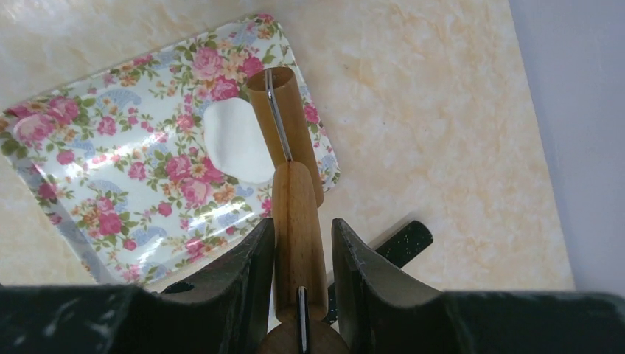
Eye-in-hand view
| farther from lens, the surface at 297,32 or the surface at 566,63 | surface at 566,63 |
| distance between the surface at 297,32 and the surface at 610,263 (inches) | 24 |
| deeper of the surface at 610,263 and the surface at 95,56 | surface at 610,263 |
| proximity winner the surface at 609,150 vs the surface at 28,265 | surface at 28,265 |
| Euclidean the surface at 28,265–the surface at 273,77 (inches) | 14 |
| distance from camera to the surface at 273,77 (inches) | 6 |
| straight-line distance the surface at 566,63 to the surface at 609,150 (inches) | 5 |
